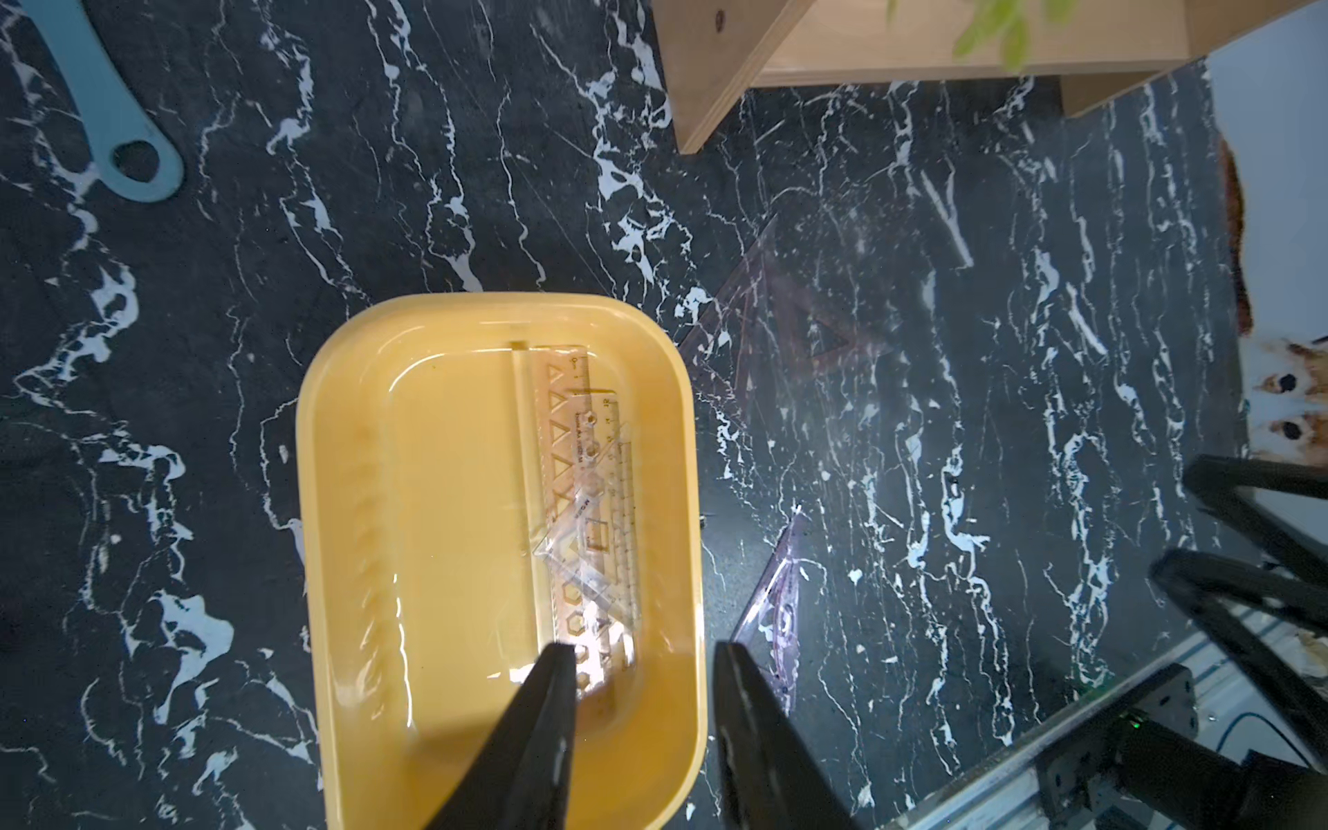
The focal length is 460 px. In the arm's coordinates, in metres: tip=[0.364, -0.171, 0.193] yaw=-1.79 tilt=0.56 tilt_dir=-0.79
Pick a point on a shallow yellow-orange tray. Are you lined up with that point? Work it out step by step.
Shallow yellow-orange tray: pixel (417, 459)
Going straight down, the gripper lands at: (548, 499)
Error right in the image ≈ -0.068 m
Error up in the image ≈ 0.024 m
Image right, in the arm's axes = (cos(yaw), sin(yaw)) = (cos(-1.79), sin(-1.79)) = (-0.217, -0.976)
Image up, in the arm's axes = (-sin(yaw), cos(yaw)) = (0.976, -0.217)
Move = error right × image right + error up × image up = -0.068 × (-0.217, -0.976) + 0.024 × (0.976, -0.217) = (0.038, 0.061) m
Target = tip + move = (0.364, -0.171) + (0.038, 0.061) = (0.402, -0.110) m
Length of the move = √(0.038² + 0.061²) = 0.072 m
Lined up (within 0.02 m)? 0.072 ≥ 0.02, so no
